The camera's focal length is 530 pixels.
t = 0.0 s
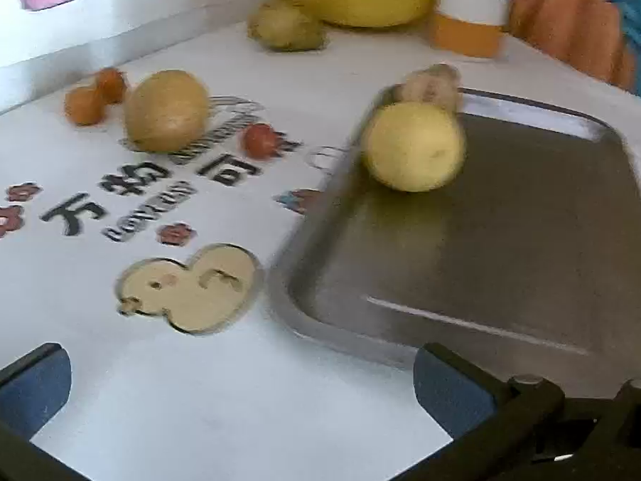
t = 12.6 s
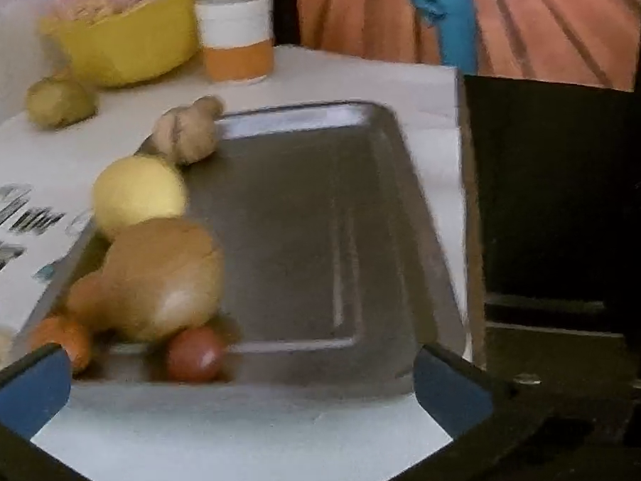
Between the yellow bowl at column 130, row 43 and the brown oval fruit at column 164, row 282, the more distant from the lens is the yellow bowl.
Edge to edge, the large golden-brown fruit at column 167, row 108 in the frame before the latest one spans 5.9 cm.
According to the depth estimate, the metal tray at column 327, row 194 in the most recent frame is 34.0 cm from the camera.
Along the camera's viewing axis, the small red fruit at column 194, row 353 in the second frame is 21.0 cm out.
